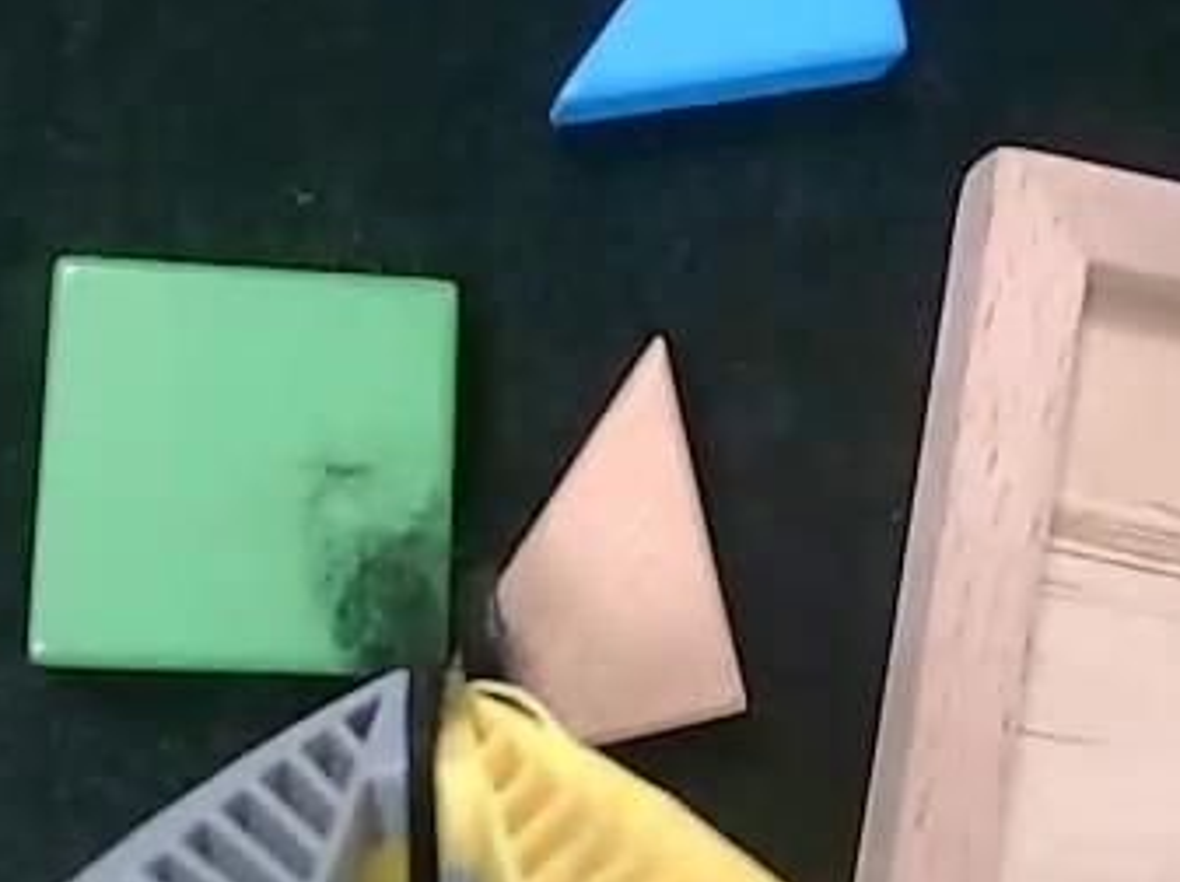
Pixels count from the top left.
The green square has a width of 34 millimetres.
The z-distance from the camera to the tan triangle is 139 millimetres.
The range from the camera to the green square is 136 millimetres.
